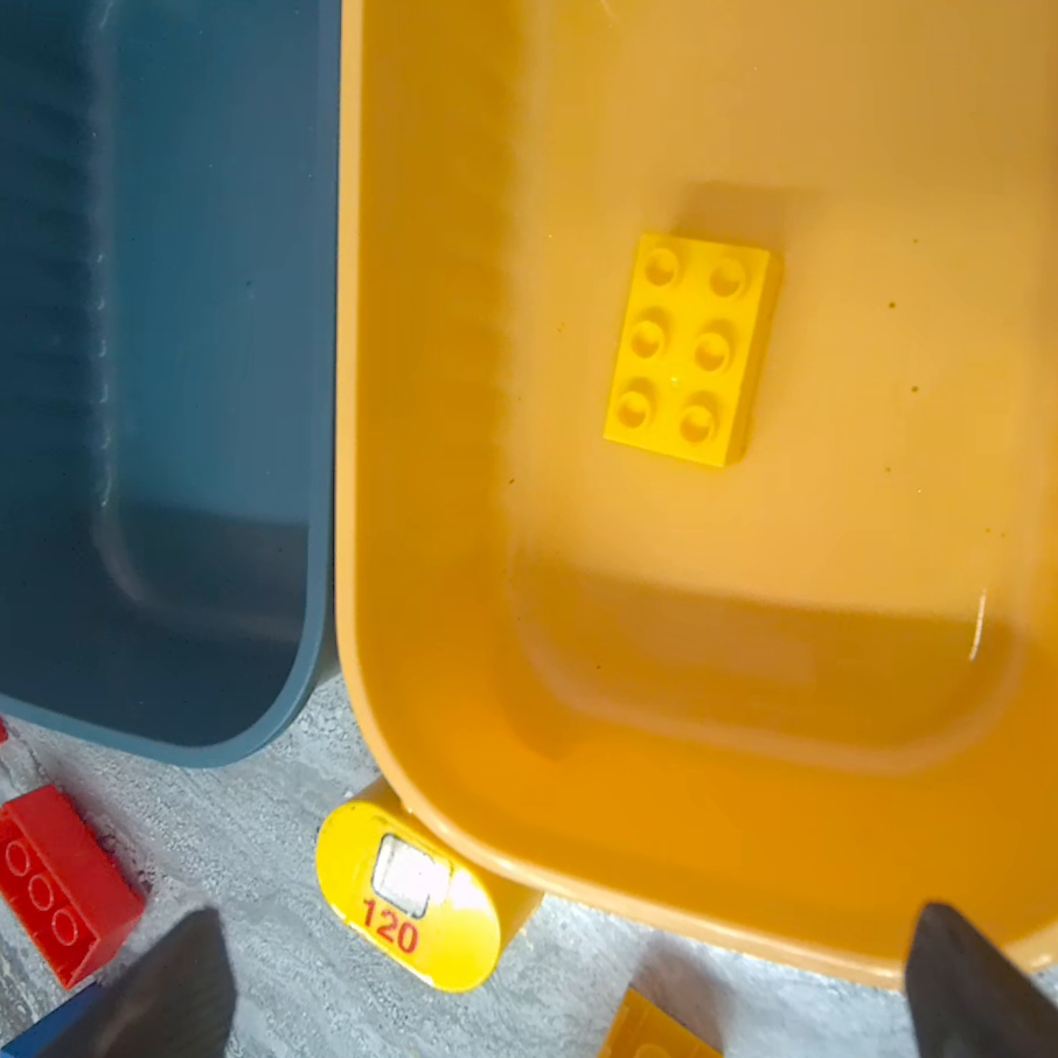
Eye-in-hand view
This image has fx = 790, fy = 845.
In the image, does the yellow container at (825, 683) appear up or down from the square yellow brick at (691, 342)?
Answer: Down.
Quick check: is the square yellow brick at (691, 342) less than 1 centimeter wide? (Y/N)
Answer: N.
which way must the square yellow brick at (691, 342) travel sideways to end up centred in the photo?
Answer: Left.
